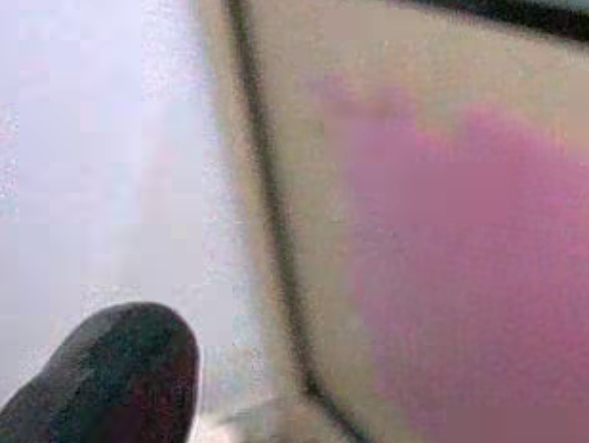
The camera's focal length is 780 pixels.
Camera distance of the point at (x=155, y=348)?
approx. 0.090 m
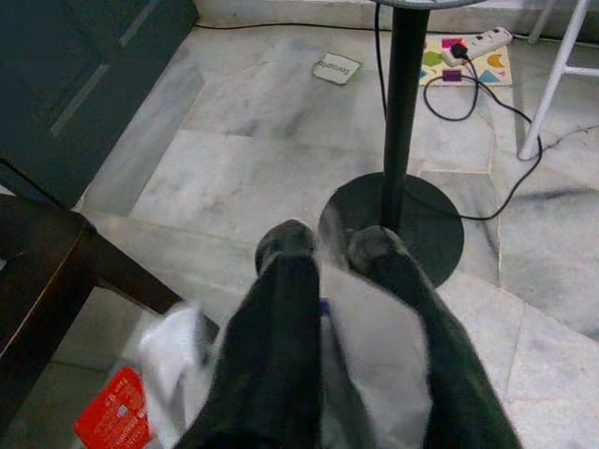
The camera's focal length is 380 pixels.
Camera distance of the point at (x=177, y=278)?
approx. 0.814 m
